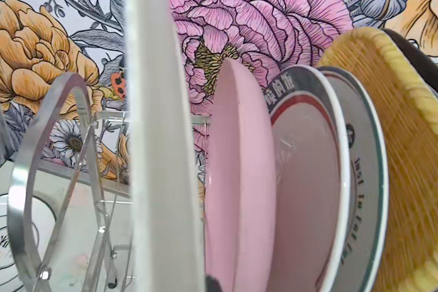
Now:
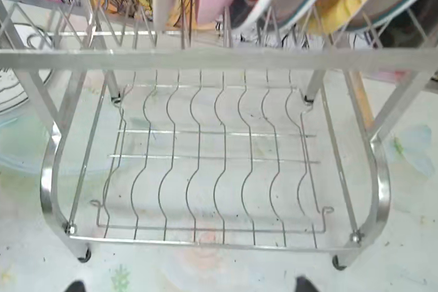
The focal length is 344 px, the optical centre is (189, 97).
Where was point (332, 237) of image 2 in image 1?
out of view
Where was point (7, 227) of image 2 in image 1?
out of view
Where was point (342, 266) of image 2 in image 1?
out of view
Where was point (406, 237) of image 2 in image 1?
out of view
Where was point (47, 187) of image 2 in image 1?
out of view
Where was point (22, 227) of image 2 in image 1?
out of view
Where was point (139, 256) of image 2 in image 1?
out of view
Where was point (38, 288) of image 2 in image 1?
out of view
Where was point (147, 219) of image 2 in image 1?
out of view
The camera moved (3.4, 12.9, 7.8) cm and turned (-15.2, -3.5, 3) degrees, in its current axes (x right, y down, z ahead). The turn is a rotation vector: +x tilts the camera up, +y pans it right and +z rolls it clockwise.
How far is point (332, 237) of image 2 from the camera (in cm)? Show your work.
Match in image 1: out of view, so can't triangulate
Depth by eye ≈ 42.5 cm
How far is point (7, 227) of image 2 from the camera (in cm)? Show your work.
Match in image 1: out of view, so can't triangulate
Depth by eye ≈ 42.8 cm
